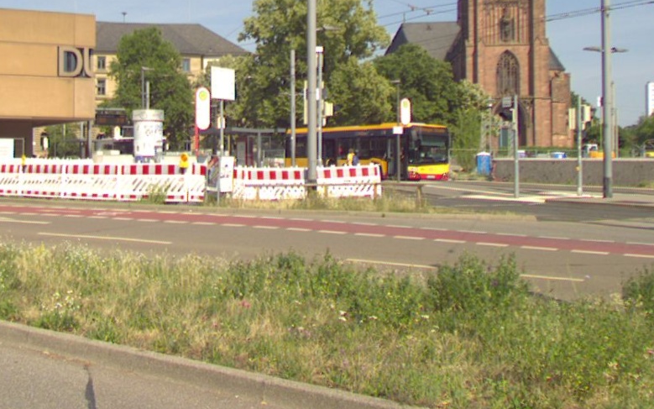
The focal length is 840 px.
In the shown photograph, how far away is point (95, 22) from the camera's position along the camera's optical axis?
36.5 metres

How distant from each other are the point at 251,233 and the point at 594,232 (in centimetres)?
674

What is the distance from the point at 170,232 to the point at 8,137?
26494 mm

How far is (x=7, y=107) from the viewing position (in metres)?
34.5

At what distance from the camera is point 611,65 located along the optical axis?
29.5 m

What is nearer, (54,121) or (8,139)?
(54,121)

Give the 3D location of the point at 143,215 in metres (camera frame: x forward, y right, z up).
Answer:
(19.09, -4.24, -0.28)

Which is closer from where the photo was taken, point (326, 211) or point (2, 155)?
point (326, 211)

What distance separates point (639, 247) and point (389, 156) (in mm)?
28989

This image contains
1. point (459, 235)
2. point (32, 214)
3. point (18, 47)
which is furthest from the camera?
point (18, 47)

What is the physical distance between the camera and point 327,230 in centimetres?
1609

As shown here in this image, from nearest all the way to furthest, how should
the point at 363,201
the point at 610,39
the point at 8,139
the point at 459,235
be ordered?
the point at 459,235, the point at 363,201, the point at 610,39, the point at 8,139

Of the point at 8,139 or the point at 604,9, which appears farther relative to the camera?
the point at 8,139

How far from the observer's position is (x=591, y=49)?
1143 inches

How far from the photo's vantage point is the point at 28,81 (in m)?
34.9

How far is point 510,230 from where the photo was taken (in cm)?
1732

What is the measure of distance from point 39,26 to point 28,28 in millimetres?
481

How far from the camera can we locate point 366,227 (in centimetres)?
1703

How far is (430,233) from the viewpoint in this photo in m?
15.7

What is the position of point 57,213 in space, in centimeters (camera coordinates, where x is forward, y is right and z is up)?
(1948, -644, -27)

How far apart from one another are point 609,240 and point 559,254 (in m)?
2.82

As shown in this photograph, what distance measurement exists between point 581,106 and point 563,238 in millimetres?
17421

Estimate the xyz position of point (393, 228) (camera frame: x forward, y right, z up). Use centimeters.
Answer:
(1694, 121, -43)
